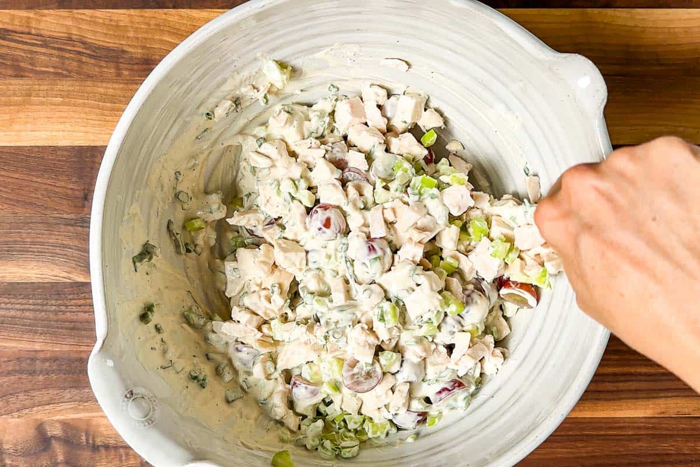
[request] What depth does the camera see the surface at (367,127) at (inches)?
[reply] Somewhere near 20 in.
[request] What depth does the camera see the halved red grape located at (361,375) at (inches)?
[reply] Somewhere near 19 in.
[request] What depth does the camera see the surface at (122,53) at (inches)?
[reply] Somewhere near 21 in.
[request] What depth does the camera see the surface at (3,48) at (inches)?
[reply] Somewhere near 22 in.
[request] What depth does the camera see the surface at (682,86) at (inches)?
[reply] Somewhere near 22 in.
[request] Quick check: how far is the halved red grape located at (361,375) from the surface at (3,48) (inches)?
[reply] Around 12 in, point to point.
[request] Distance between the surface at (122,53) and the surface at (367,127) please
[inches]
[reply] ~6 in
